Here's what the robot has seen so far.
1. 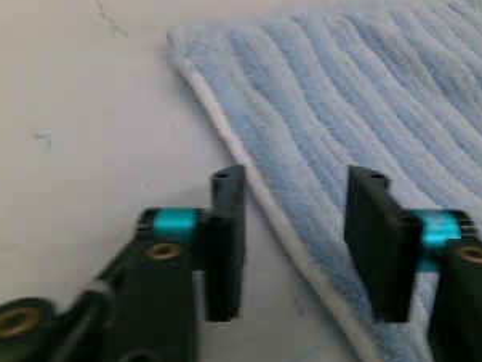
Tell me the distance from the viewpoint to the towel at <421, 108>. Approx. 15.8cm.
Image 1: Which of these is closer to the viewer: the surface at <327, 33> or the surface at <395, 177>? The surface at <395, 177>.
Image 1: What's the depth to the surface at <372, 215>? Approx. 8.1cm.
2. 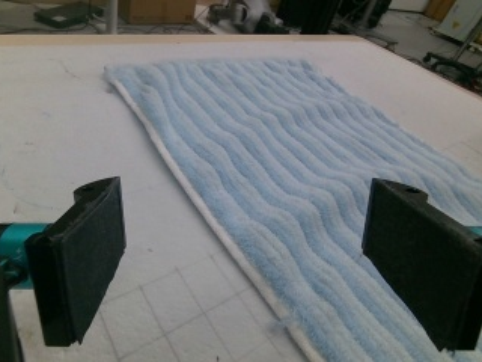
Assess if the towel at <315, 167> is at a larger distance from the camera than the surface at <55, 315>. Yes.
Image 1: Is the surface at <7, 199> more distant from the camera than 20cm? No.
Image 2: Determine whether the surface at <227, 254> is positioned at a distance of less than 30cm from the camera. Yes.
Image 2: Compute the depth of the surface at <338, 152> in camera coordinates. Approx. 28.6cm.
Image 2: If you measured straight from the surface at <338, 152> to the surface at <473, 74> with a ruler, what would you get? Approx. 349.6cm.
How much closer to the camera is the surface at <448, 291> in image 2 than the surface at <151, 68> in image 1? 7.1cm.
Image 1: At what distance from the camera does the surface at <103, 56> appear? Approx. 14.2cm.
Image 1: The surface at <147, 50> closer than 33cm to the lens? Yes.
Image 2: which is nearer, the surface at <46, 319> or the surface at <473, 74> The surface at <46, 319>.
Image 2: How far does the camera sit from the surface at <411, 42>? Approx. 336.6cm.
